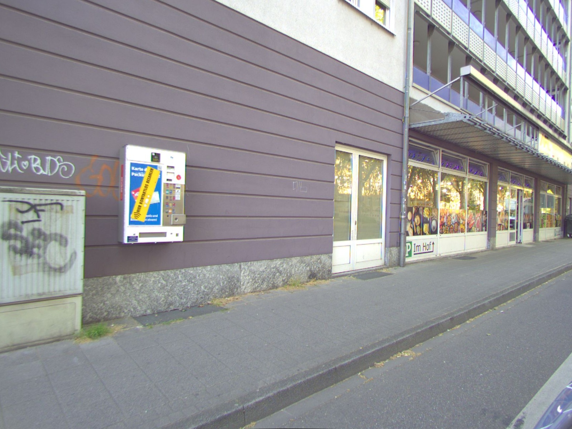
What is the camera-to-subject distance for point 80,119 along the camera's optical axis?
3.75 metres

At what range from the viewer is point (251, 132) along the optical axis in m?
5.20

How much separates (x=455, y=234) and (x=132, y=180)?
945 cm

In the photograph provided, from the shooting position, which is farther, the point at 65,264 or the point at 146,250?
the point at 146,250

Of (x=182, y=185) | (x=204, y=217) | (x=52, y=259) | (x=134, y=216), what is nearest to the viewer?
(x=52, y=259)

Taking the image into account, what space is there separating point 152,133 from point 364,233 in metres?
4.75

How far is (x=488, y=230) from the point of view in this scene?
12.3 m

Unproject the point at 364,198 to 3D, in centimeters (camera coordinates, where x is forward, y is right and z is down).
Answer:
(746, 167, -32)

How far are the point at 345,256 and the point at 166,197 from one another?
3.98m

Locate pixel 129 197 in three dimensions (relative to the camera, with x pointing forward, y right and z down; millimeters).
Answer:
(3834, -1667, -173)

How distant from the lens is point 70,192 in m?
3.40

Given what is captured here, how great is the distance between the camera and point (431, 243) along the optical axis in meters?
9.42

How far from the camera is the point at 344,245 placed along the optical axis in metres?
6.94

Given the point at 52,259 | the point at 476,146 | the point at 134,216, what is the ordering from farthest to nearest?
the point at 476,146 → the point at 134,216 → the point at 52,259

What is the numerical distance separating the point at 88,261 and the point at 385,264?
594 centimetres

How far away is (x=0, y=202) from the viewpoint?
3.06 metres

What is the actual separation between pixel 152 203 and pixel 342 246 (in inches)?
156

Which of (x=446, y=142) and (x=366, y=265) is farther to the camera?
(x=446, y=142)

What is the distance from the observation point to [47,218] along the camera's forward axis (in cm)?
329

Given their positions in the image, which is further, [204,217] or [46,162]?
[204,217]

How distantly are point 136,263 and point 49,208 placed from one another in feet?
3.70

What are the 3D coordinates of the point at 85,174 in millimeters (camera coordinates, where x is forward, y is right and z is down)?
(3799, -2115, -411)

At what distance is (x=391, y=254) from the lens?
26.0 ft
